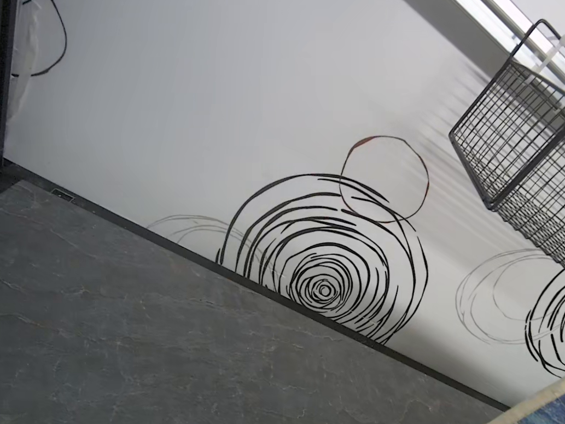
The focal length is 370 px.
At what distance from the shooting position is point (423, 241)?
500 mm

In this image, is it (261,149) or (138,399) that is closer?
(138,399)

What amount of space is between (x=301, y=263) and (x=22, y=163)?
354 millimetres

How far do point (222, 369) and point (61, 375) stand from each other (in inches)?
5.50

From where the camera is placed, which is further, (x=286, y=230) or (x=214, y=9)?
(x=286, y=230)

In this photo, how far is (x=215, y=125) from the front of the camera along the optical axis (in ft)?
1.57

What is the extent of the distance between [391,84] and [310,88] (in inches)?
3.59

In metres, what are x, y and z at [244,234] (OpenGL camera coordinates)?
(-0.047, -0.033, -0.538)

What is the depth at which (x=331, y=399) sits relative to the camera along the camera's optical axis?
1.455 feet

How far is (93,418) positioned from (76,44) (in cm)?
35.6

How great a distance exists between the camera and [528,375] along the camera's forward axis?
0.58 m

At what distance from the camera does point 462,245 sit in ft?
1.61

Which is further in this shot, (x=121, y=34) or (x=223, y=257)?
(x=223, y=257)

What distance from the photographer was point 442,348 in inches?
22.95

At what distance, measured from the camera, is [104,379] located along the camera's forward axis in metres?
0.36

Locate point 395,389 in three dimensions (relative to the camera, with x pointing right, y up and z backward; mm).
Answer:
(165, -245, -498)

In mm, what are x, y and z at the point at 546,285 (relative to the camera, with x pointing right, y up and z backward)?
(412, -107, -493)

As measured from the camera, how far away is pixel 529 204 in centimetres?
42.5

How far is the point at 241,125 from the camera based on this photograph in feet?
1.55

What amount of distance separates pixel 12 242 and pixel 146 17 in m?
0.25

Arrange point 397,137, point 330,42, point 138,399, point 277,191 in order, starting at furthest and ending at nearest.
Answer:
point 277,191, point 397,137, point 330,42, point 138,399

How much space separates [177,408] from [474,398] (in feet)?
1.61

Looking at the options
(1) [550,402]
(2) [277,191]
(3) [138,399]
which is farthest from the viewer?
(2) [277,191]
